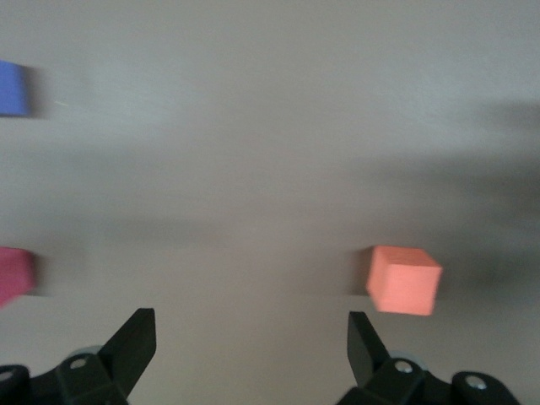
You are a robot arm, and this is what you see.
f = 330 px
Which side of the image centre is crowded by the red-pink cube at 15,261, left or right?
Left.
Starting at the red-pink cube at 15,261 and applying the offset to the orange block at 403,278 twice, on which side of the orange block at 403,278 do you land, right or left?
Right.
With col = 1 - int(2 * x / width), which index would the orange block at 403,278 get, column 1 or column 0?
Column 0.
